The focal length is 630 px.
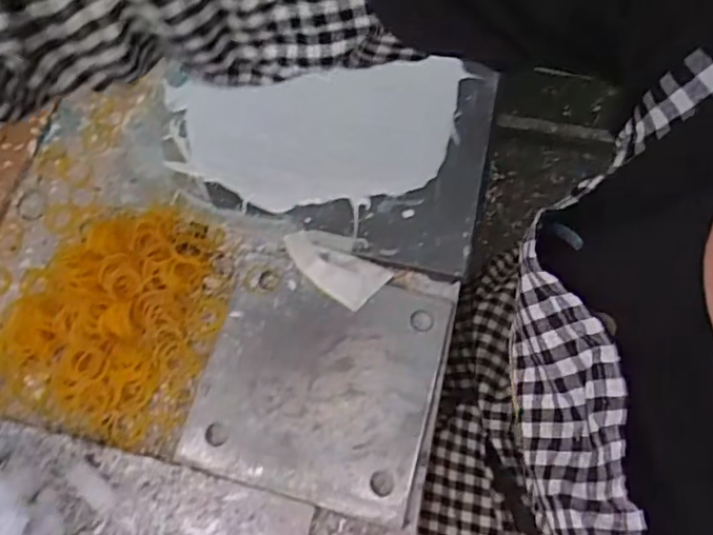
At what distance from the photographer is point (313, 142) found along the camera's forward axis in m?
0.63

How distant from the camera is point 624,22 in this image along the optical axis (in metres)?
0.27

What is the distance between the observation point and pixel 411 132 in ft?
2.09

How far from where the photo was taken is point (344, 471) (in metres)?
0.51

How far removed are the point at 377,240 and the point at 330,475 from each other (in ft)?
0.69

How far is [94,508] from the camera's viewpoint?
48.4 centimetres

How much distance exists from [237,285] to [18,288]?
0.676 ft

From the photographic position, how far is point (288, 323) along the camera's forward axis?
0.55 meters

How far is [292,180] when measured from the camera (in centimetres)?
60.3

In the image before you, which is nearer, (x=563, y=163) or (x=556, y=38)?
(x=556, y=38)

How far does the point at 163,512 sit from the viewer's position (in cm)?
48.7

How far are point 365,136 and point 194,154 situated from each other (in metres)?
0.17

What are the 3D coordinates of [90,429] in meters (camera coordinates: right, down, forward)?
(-0.223, 0.135, 0.519)

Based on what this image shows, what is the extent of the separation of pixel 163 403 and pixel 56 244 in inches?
7.58

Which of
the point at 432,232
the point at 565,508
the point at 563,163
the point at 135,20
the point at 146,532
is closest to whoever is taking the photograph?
the point at 135,20

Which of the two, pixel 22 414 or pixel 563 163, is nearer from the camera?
pixel 22 414

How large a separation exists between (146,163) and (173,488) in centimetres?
30.8

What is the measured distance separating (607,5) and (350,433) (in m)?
0.37

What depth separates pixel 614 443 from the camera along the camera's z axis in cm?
28.1

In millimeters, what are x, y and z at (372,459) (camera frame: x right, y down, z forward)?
(13, 156, 508)

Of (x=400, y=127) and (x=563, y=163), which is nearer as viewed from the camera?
(x=400, y=127)

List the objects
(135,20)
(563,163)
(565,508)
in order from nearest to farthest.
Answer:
(135,20) → (565,508) → (563,163)

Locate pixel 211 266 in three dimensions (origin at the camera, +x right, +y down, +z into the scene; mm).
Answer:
(-133, -1, 568)
